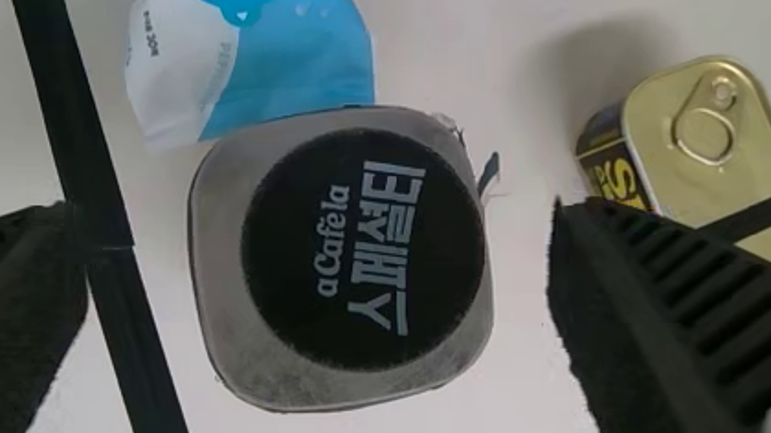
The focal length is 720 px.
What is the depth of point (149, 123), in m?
0.245
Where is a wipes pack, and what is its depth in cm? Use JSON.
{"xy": [246, 33], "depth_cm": 23.6}
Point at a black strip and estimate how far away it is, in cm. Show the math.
Position in the image: (50, 46)
Edge pixels: (62, 186), (112, 171)
Apparent span = √((112 − 62)² + (186 − 171)²) = 52 px
True span ≈ 1.9 cm
Distance = focal length × true span ÷ apparent span = 720 × 1.9 ÷ 52 = 26.3 cm
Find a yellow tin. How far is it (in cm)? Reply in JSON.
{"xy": [691, 149], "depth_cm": 25.2}
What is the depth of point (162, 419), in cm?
26.4
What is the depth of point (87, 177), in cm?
27.3
